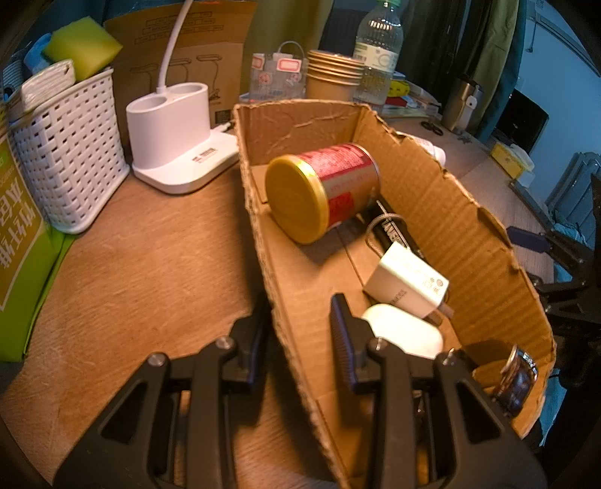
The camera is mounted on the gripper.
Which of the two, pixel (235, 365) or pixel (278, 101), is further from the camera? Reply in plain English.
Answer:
Comparing pixel (235, 365) with pixel (278, 101), the object at greater depth is pixel (278, 101).
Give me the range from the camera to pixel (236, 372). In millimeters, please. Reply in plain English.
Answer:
The camera sees pixel (236, 372) at a depth of 67 millimeters.
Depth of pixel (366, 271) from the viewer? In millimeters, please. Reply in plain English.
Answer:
Along the camera's viewing axis, pixel (366, 271) is 152 millimeters out.
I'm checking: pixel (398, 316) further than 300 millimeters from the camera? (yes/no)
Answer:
No
